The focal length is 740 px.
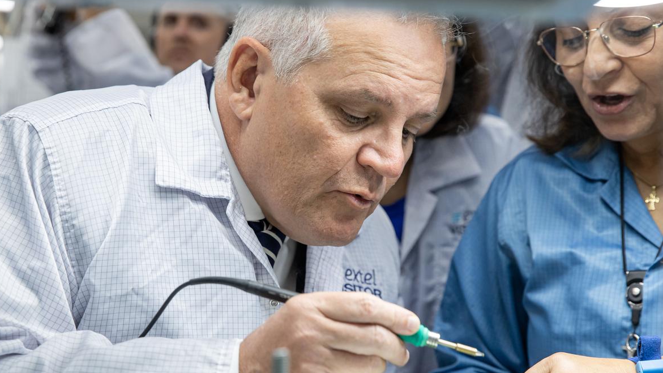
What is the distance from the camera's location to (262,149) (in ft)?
4.79

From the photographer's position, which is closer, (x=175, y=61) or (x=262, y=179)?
(x=262, y=179)

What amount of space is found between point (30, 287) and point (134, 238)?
0.66 feet

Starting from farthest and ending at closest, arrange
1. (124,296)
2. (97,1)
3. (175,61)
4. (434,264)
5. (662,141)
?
(175,61) > (434,264) > (662,141) > (124,296) > (97,1)

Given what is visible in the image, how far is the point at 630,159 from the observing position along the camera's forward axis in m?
1.80

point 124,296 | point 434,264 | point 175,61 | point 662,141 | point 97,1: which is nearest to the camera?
point 97,1

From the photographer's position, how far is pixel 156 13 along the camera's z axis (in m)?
1.31

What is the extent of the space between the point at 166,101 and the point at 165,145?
5.2 inches

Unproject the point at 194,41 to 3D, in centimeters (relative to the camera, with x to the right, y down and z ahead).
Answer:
(-50, -53, 270)

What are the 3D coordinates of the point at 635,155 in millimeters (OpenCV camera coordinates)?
(738, -76, 1791)

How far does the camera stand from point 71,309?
4.41 ft

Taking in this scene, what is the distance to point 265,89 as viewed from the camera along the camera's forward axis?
144 cm

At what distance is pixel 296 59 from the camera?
4.59 ft

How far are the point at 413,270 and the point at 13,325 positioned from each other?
56.4 inches

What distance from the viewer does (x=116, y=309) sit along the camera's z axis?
4.37ft

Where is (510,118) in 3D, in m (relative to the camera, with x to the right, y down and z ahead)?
(0.68, -0.26, 2.81)

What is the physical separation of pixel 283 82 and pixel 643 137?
0.89 metres

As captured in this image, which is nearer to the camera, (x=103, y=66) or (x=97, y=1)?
(x=97, y=1)

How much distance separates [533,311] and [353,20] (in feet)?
2.66

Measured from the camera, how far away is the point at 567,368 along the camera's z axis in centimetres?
138

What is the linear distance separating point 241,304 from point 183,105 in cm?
46

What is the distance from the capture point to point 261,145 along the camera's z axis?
1458 mm
